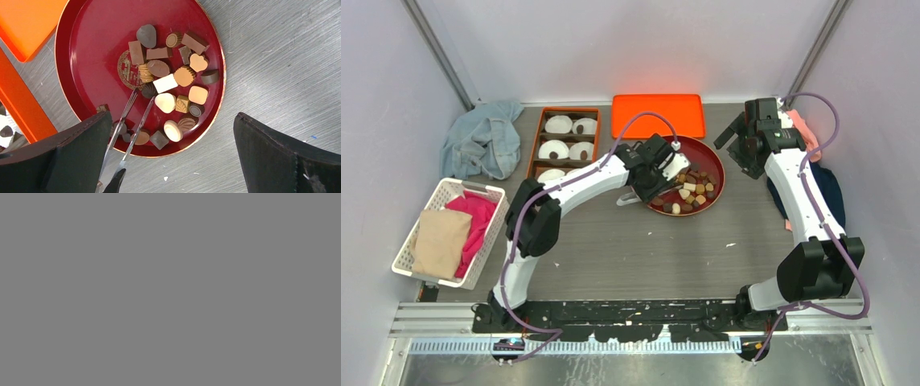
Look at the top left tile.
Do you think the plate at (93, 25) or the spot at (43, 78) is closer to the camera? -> the plate at (93, 25)
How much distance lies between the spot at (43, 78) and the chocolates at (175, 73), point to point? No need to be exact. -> 0.30 metres
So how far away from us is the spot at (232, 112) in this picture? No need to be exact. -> 0.34 metres
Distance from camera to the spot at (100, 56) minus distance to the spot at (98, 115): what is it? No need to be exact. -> 0.25 metres
